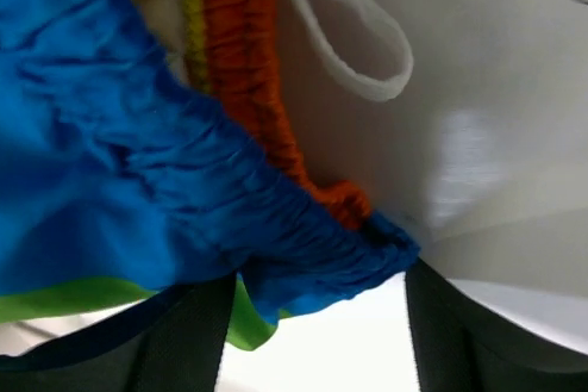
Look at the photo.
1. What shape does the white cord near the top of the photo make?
A rounded loop
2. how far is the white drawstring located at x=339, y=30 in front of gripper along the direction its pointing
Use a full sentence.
Moving straight along its axis, the tool tip reaches the level of the white drawstring located at x=339, y=30 after 0.016 m.
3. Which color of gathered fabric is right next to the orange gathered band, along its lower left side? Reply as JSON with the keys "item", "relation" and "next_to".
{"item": "blue gathered fabric", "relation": "next to", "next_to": "orange gathered band"}
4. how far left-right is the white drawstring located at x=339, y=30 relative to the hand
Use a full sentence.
The left-right offset of the white drawstring located at x=339, y=30 with respect to the end effector is 0.006 m to the right.
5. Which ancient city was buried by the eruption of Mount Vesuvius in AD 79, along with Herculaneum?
Pompeii was buried by the eruption along with Herculaneum.
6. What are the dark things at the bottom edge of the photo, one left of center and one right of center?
The gripper's fingers
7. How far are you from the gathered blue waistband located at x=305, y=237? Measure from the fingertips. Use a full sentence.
The gathered blue waistband located at x=305, y=237 lies roughly 0.045 m from the fingertips.
